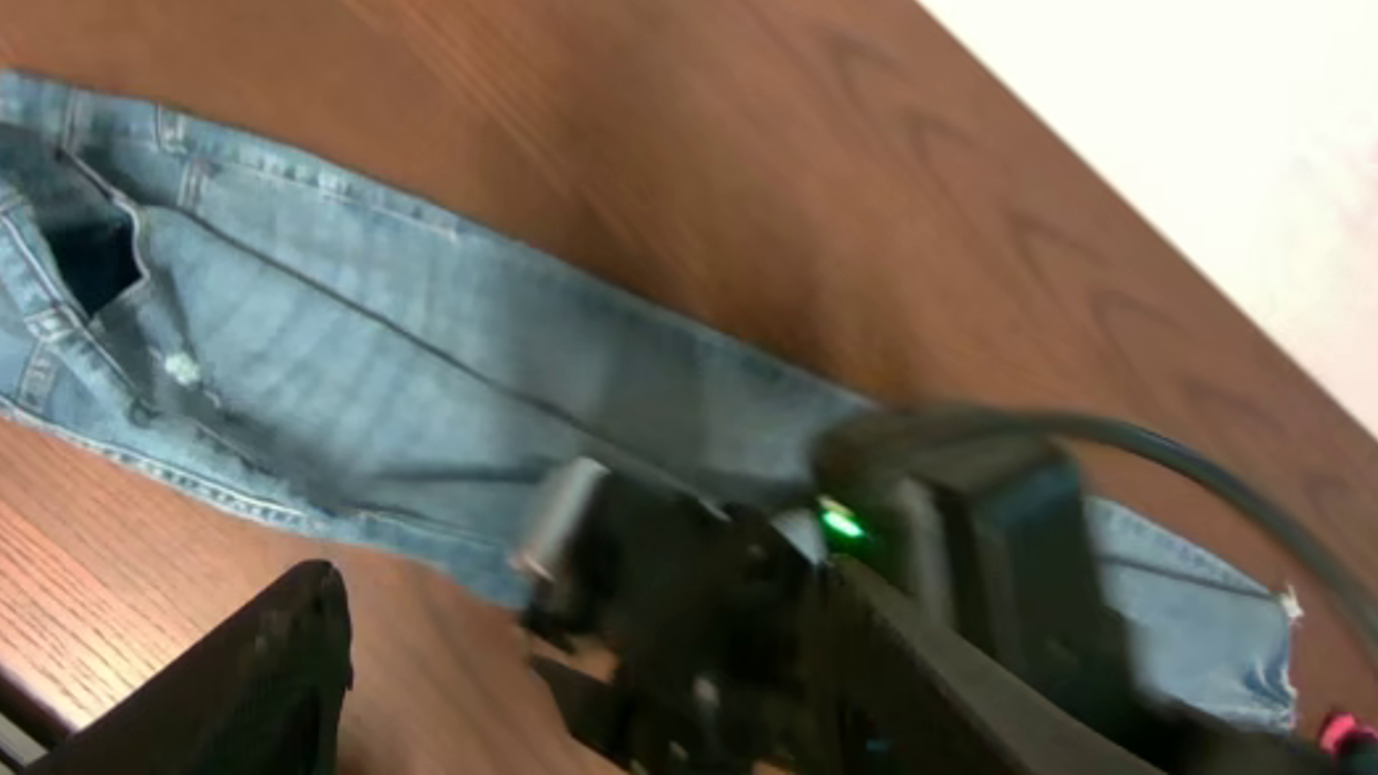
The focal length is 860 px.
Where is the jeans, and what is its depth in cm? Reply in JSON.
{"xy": [198, 301], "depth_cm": 44.4}
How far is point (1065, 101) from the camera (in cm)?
68.1
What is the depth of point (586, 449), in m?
0.502
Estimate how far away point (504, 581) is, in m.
0.469
